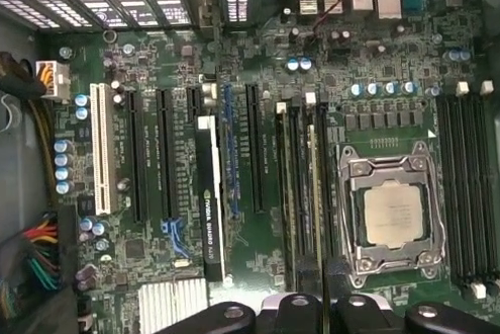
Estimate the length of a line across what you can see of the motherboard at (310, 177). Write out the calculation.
Actual span ≈ 31.1 cm
Opposite edges: (64, 202), (493, 159)
Span in the image = √((493 − 64)² + (202 − 159)²) = 431 px
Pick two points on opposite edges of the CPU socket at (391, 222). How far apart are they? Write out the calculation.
Actual span ≈ 8.4 cm
Opposite edges: (381, 157), (399, 271)
Span in the image = √((399 − 381)² + (271 − 157)²) = 115 px
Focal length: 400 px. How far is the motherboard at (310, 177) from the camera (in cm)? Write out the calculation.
Depth = focal length × actual span / span in the image = 400 × 31.1 / 431 = 28.9 cm
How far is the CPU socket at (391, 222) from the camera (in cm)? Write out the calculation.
Depth = focal length × actual span / span in the image = 400 × 8.4 / 115 = 29.2 cm
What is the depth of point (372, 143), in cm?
29.7
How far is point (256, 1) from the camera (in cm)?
24.0
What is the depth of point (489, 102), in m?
0.31
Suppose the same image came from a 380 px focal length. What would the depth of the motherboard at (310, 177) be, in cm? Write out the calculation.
Depth = focal length × actual span / span in the image = 380 × 31.1 / 431 = 27.4 cm
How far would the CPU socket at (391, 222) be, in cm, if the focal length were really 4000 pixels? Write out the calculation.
Depth = focal length × actual span / span in the image = 4000 × 8.4 / 115 = 292.2 cm
